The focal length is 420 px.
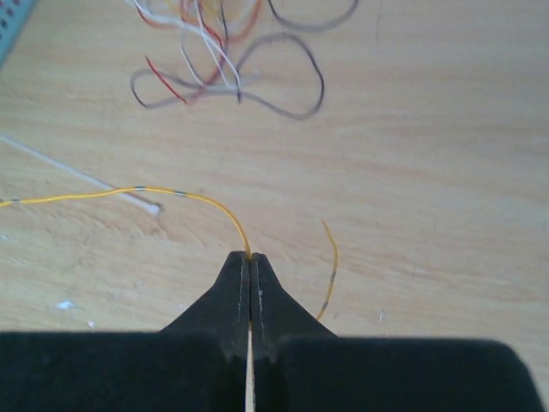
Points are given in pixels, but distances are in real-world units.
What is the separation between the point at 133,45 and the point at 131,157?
128 mm

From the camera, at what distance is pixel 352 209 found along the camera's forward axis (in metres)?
0.358

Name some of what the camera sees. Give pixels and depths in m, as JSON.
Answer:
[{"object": "whitish plastic strip", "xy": [80, 173], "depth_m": 0.420}]

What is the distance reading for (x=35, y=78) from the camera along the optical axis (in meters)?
0.459

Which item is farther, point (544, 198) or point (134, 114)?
point (134, 114)

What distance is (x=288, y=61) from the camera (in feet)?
1.310

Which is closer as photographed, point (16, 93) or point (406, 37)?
point (406, 37)

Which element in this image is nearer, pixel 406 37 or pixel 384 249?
pixel 384 249

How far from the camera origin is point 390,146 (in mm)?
363

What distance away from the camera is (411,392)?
3.1cm

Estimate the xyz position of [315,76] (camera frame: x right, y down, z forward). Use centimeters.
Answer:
(3.7, -12.1, 39.0)

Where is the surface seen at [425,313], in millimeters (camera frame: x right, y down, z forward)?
(117, 84, 329)

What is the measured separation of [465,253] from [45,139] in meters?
0.429

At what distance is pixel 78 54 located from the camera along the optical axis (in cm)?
45.4

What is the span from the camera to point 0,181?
43.9 cm

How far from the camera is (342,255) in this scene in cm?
35.1

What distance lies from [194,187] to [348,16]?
21.9cm

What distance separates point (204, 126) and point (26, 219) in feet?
0.702
